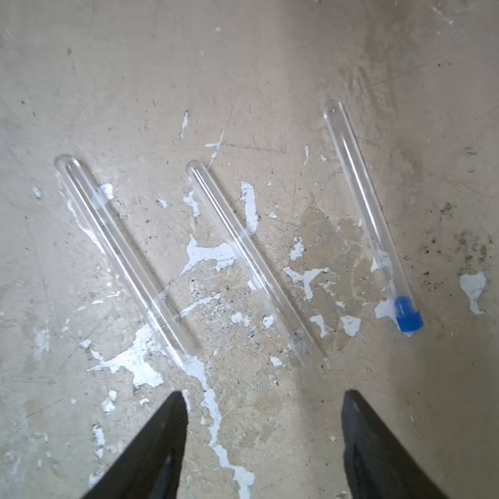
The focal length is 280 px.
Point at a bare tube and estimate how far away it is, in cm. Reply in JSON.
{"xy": [266, 285], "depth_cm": 19.7}
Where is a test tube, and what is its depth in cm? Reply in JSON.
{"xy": [399, 293], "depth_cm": 20.3}
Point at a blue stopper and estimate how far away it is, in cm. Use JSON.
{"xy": [410, 321], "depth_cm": 19.0}
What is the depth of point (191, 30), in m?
0.199
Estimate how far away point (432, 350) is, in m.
0.205
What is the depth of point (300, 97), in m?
0.204
